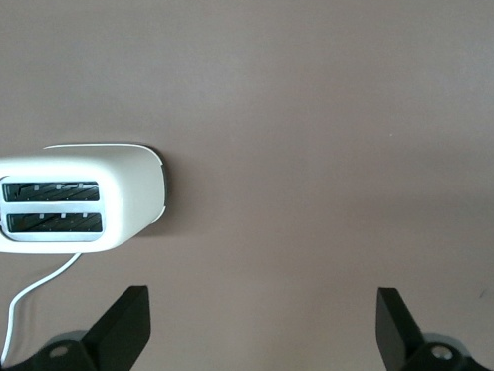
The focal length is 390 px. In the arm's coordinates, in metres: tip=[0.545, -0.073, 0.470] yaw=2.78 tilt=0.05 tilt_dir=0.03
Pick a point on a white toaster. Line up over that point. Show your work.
White toaster: at (65, 200)
Spot straight below the gripper: (294, 171)
Gap right in the image ~ -0.302 m
Gap up in the image ~ -0.016 m
Image right, in the arm's axes = (cos(yaw), sin(yaw)) = (cos(2.78), sin(2.78)) = (-0.935, 0.354)
Image up, in the arm's axes = (-sin(yaw), cos(yaw)) = (-0.354, -0.935)
Move = gap right * image right + gap up * image up = -0.302 * (-0.935, 0.354) + (-0.016) * (-0.354, -0.935) = (0.288, -0.092) m
Goal = tip + move = (0.545, -0.073) + (0.288, -0.092) = (0.833, -0.165) m
Distance to move = sqrt(0.288**2 + (-0.092)**2) = 0.302 m
Already lined up (within 0.02 m)? 0.302 >= 0.02, so no
